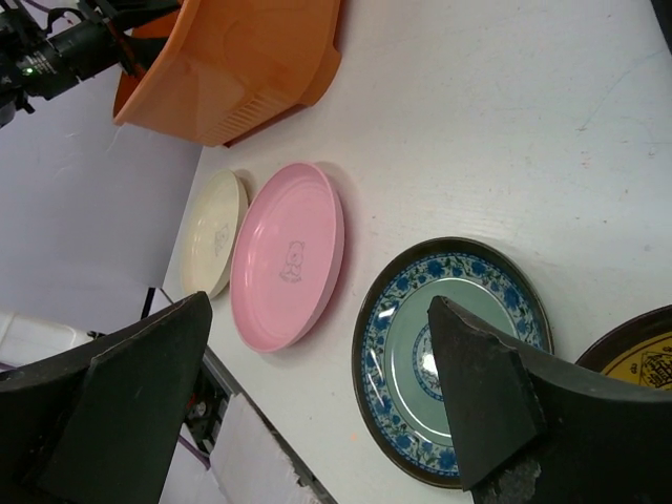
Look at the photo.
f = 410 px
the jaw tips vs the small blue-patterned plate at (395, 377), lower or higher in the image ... higher
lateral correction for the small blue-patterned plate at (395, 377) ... right 4.8cm
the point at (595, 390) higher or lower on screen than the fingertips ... lower
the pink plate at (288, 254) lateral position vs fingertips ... left 4.8cm
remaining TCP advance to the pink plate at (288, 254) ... 20.6cm
